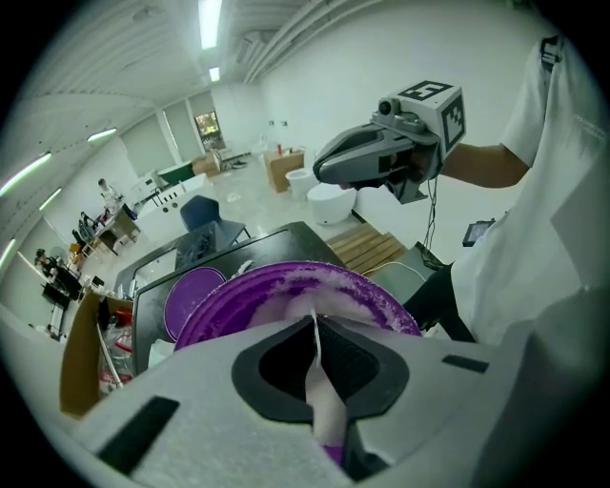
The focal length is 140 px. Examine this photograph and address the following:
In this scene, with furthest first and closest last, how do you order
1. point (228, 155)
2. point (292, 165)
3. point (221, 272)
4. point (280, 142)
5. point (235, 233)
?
point (228, 155), point (280, 142), point (292, 165), point (235, 233), point (221, 272)

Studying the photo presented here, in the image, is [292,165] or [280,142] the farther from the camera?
[280,142]

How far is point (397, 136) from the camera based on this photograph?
0.395ft

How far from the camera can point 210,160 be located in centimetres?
314.4

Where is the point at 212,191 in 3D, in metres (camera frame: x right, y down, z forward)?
(-1.845, -0.985, 2.307)

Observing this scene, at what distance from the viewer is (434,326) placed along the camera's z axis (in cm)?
24.5

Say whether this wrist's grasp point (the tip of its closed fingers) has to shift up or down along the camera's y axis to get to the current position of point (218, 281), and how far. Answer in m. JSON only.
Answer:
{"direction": "down", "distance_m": 0.026}

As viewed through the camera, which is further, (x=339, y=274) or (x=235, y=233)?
(x=235, y=233)

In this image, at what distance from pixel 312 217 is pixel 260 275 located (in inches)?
80.59

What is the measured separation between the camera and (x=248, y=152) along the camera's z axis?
4.099 meters

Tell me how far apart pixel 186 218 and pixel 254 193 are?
1782mm

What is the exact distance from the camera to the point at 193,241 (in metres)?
0.747

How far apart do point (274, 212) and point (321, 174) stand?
2.288 m

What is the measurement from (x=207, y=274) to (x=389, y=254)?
161.1cm

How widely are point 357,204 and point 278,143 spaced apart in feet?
10.091

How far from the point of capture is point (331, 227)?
6.426 ft

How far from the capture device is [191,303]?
232mm

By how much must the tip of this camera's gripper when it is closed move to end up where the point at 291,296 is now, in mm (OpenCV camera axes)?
(-28, 1, 32)

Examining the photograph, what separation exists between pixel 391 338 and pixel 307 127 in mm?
3030

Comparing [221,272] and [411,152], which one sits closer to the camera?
[411,152]

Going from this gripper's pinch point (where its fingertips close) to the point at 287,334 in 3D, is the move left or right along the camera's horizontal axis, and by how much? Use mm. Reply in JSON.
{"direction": "left", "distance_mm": 22}

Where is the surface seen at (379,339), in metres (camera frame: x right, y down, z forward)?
(0.037, 0.051, 0.064)

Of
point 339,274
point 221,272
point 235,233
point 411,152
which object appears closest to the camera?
point 339,274

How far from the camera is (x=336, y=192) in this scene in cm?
173.8

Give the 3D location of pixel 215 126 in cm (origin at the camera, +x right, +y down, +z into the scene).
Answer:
(-283.9, -352.3, 314.0)

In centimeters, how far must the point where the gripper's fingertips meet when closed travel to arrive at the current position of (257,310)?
6.9

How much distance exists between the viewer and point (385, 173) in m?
0.140
